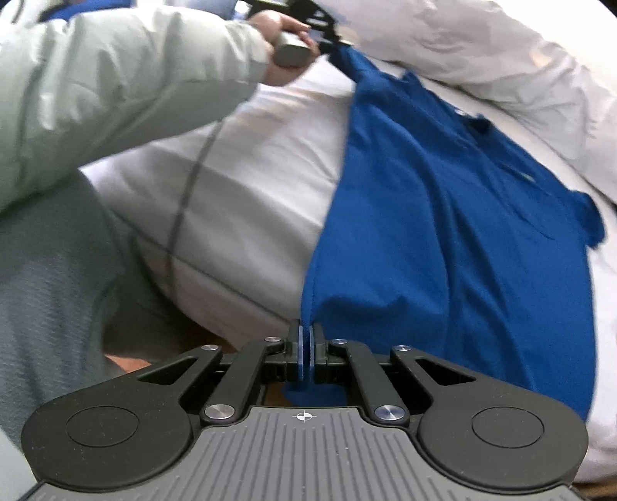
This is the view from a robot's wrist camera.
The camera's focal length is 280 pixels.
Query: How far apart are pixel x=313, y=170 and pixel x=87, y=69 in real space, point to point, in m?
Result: 0.271
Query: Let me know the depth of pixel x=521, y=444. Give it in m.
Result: 0.038
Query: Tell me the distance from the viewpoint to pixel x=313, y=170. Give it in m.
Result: 0.343
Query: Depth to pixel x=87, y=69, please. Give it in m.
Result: 0.128
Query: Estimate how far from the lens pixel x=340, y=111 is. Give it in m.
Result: 0.437
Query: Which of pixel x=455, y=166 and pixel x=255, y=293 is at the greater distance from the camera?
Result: pixel x=455, y=166
